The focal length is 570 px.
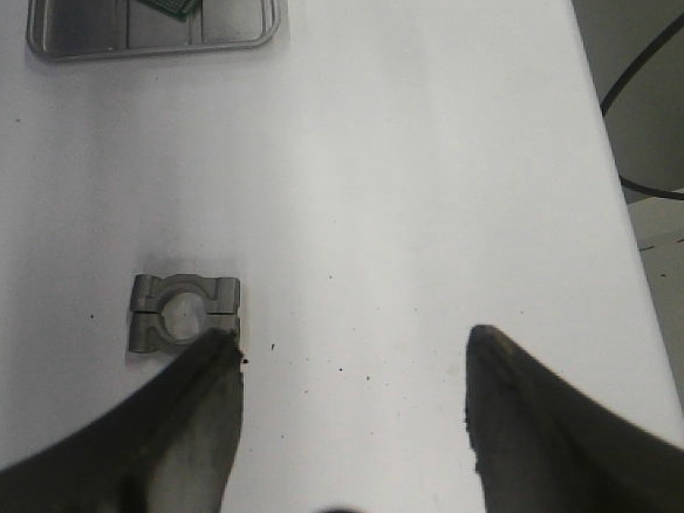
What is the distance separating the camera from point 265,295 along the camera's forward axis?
11.91 inches

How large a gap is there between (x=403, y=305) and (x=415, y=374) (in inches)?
1.39

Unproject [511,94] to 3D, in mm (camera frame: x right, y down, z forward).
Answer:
(99, -95, 334)

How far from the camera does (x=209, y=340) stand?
11.5 cm

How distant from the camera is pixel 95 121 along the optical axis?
0.33 m

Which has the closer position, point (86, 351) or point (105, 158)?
point (86, 351)

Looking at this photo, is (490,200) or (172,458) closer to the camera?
(172,458)

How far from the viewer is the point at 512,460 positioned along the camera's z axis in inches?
3.73

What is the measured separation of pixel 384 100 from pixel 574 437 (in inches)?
11.08

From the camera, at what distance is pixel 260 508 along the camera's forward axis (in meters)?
0.28

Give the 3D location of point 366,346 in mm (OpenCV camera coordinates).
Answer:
(12, 46, 296)

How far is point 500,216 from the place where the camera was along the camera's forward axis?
1.029 feet

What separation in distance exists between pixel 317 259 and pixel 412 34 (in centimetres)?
15.2

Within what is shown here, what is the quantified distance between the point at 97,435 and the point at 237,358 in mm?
38

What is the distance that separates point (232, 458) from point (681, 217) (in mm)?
717

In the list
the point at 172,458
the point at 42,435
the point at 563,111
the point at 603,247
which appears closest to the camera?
the point at 172,458

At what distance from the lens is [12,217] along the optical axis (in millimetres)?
314

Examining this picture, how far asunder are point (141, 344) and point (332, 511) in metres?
0.12

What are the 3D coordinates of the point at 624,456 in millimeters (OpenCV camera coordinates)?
(35, 24, 72)

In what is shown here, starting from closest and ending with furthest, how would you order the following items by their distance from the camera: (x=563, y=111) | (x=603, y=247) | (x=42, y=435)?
1. (x=42, y=435)
2. (x=603, y=247)
3. (x=563, y=111)

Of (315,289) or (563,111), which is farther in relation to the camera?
(563,111)

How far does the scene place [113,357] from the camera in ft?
0.96

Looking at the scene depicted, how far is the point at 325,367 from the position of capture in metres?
0.29
